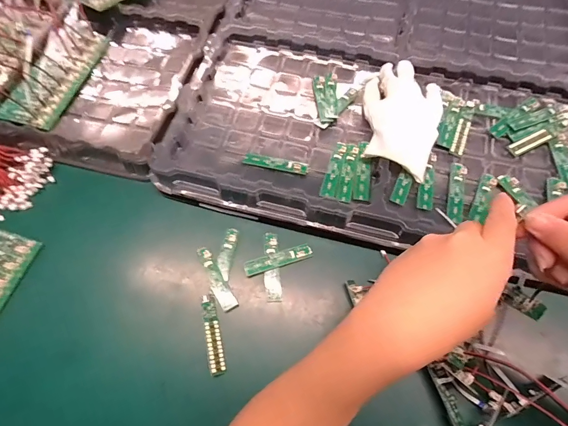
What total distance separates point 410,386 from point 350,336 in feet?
0.651

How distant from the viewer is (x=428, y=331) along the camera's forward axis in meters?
0.191

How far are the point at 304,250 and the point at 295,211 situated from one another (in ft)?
0.165

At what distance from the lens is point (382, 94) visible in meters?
0.461

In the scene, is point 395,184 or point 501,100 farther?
point 501,100

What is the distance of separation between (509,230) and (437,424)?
0.243 meters

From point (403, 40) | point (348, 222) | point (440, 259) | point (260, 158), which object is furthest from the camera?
point (403, 40)

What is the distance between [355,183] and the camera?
1.381 feet

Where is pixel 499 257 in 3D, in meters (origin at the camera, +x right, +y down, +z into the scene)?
(0.130, 0.027, 0.203)

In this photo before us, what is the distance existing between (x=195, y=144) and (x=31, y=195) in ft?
0.766

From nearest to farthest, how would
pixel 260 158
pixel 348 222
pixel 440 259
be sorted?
1. pixel 440 259
2. pixel 348 222
3. pixel 260 158

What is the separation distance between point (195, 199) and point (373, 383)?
31.1 cm

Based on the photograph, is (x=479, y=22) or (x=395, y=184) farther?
(x=479, y=22)

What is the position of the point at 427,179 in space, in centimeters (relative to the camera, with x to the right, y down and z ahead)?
(18.1, -4.2, 42.5)

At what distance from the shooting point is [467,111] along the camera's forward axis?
458 millimetres

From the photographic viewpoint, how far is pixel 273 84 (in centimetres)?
49.6

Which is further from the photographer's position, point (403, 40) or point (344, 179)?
point (403, 40)

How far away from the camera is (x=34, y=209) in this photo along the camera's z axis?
1.504ft

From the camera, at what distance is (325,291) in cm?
51.2

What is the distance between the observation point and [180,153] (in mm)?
446

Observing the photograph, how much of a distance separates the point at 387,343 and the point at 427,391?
20.8 centimetres

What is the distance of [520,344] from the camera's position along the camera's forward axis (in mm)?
398

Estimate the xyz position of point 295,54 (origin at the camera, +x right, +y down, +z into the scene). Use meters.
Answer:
(0.019, -0.253, 0.539)
